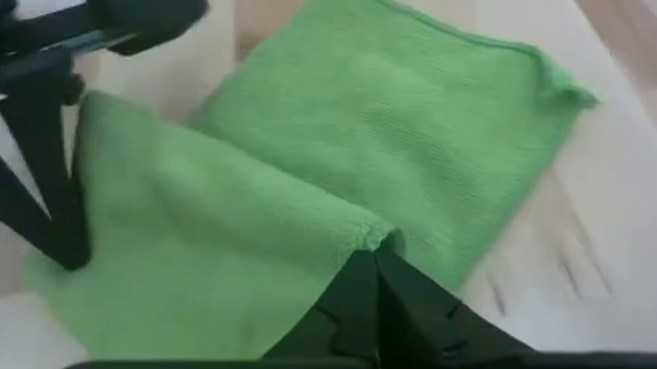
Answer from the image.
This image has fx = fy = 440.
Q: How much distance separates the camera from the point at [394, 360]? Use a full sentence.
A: Relative to the camera, the point at [394, 360] sits at a depth of 80 millimeters.
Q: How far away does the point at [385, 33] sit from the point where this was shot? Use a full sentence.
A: By my estimate, the point at [385, 33] is 231 millimeters from the camera.
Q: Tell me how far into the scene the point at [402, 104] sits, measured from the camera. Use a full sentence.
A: From the viewpoint of this photo, the point at [402, 104] is 205 millimeters away.
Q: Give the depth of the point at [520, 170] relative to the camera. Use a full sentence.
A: From where the picture was taken, the point at [520, 170] is about 180 millimeters away.
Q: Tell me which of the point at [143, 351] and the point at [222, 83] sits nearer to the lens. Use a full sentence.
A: Between the point at [143, 351] and the point at [222, 83], the one that comes first in depth is the point at [143, 351].
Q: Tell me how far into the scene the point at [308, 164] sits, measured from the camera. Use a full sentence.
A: From the lens, the point at [308, 164] is about 201 millimeters away.
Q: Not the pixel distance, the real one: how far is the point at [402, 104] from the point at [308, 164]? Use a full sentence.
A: In the real scene, the point at [402, 104] and the point at [308, 164] are separated by 52 millimeters, point to point.
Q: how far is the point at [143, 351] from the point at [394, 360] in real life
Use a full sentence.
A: The point at [394, 360] and the point at [143, 351] sit about 126 millimeters from each other.
